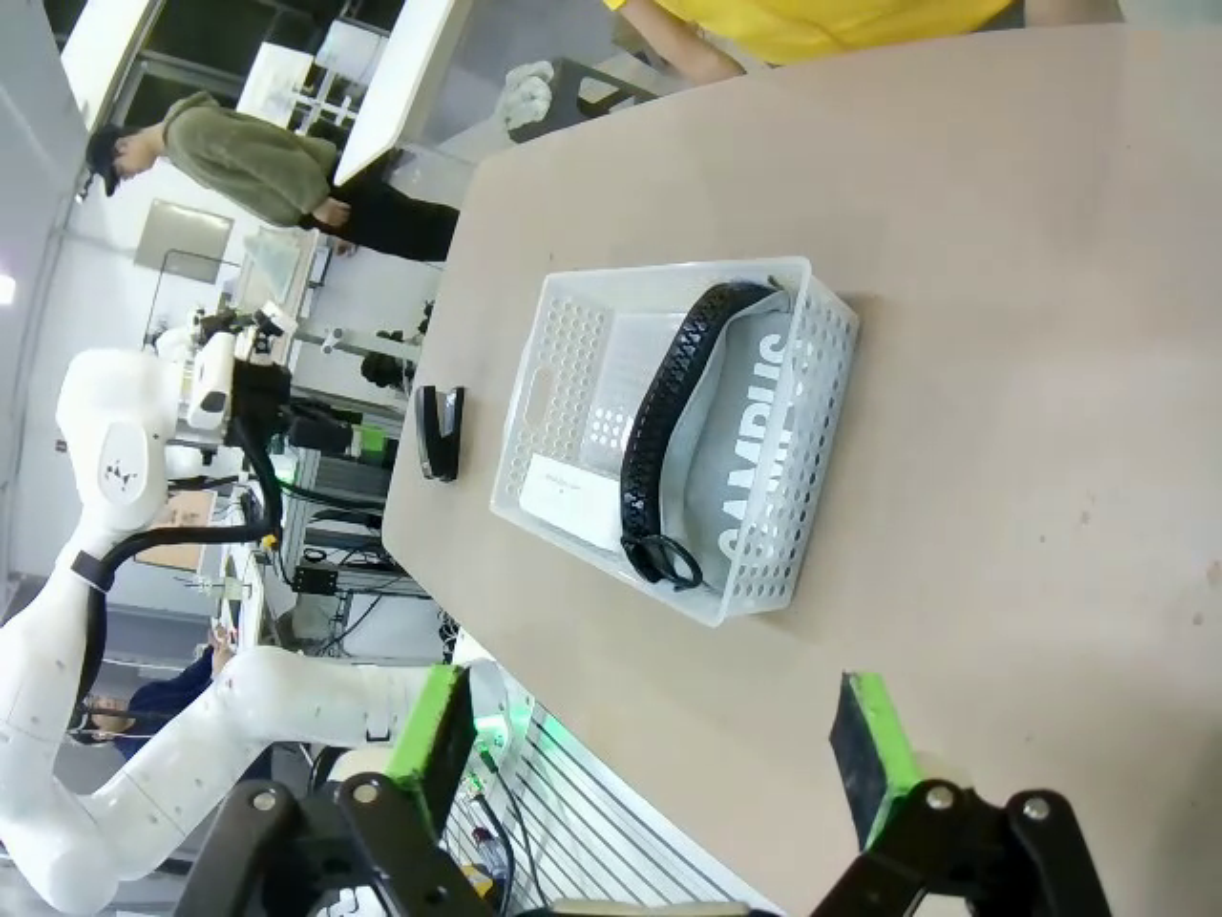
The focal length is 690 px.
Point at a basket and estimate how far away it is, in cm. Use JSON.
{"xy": [545, 373], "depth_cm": 59.3}
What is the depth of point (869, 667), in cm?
37.1
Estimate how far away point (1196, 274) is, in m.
0.244
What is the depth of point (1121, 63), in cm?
27.0
